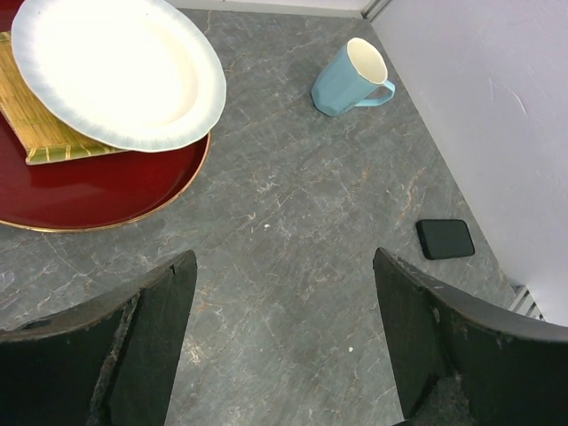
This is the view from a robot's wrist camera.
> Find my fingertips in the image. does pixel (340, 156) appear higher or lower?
In the image, pixel (340, 156) appears higher than the fingertips.
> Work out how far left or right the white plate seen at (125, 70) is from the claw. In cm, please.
Probably 18.2 cm to the left.
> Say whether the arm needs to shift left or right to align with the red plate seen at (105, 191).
Left, as far as I can tell.
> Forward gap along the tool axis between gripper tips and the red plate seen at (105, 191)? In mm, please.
174 mm along the approach axis.
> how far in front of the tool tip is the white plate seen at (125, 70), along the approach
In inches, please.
The white plate seen at (125, 70) is 11.5 in ahead.
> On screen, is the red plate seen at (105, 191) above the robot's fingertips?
Yes.
